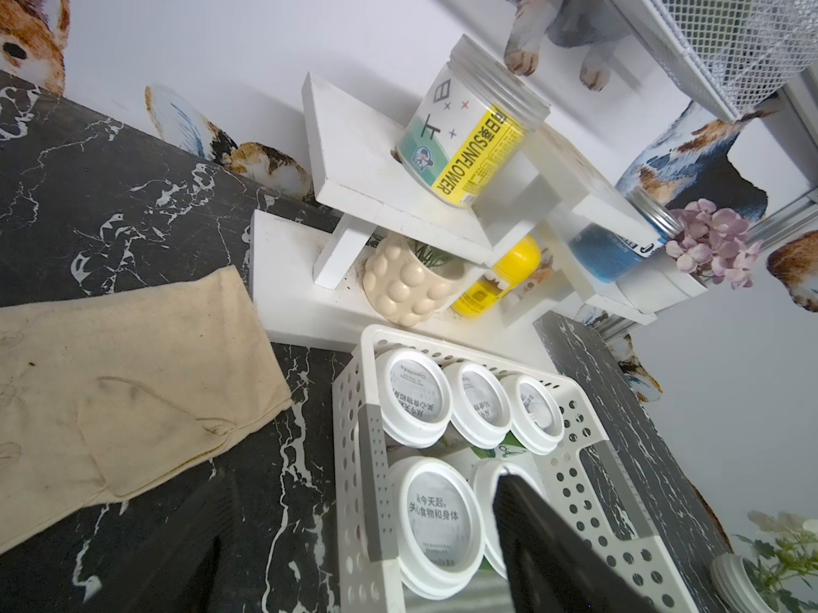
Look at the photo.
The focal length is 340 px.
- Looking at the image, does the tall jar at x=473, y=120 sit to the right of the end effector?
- Yes
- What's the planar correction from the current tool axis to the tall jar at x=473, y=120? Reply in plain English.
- To center the tall jar at x=473, y=120 on the tool axis, the gripper moves 7.1cm right and 8.5cm up.
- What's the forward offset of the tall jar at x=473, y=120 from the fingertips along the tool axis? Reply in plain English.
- Projected onto the approach axis, the distance from the fingertips to the tall jar at x=473, y=120 comes to 20.2cm.
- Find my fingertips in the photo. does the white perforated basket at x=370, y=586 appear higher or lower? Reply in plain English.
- The white perforated basket at x=370, y=586 is lower in the photo.
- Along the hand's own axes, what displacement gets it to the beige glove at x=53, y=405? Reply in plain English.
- In the gripper's own frame, the offset from the fingertips to the beige glove at x=53, y=405 is 17.8cm left, 4.9cm down and 8.5cm forward.
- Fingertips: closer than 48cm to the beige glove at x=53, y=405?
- Yes
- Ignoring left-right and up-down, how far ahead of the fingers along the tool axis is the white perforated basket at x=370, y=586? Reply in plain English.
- The forward distance from the fingertips along the gripper's axis to the white perforated basket at x=370, y=586 is 4.1cm.
